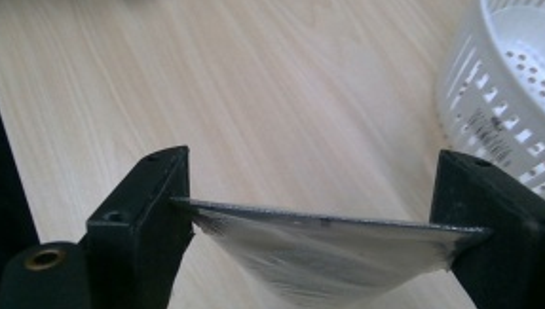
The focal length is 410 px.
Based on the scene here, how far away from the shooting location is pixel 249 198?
0.875 feet

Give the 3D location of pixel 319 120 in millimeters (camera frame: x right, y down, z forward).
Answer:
(33, -24, 283)

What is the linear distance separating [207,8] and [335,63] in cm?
11.2

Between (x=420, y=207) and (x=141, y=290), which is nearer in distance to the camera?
(x=141, y=290)

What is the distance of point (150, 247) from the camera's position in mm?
75

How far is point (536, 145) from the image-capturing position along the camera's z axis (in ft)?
0.606

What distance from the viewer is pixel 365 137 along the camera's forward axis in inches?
10.90

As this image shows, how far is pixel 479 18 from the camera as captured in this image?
189mm

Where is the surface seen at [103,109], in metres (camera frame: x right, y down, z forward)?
(-0.122, -0.033, 0.297)

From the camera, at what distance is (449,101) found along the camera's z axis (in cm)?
24.7

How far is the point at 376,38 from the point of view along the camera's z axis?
0.304 meters

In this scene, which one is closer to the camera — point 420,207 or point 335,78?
point 420,207

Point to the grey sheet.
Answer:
(325,253)

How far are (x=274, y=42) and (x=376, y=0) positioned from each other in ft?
0.286

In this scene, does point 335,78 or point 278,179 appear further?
point 335,78

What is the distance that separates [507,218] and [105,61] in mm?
304

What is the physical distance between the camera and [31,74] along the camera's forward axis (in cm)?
31.2

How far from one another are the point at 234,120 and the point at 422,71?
0.452 ft
